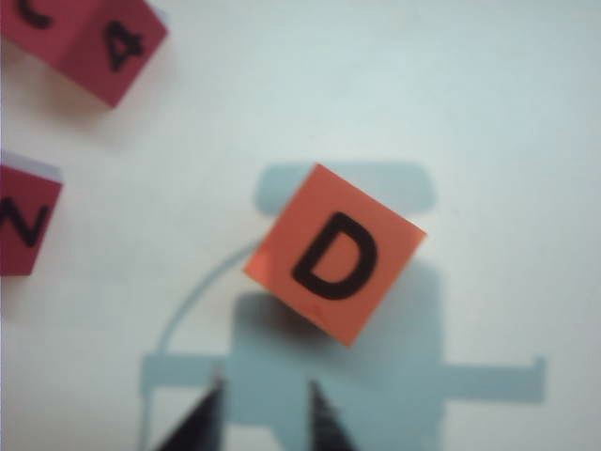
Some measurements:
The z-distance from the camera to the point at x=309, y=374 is 207 mm.
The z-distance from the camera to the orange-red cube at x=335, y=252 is 161 mm.
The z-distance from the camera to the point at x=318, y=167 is 165 mm.
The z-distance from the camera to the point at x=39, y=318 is 224 mm.
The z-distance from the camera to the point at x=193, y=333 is 215 mm.
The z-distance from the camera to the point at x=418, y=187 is 210 mm.
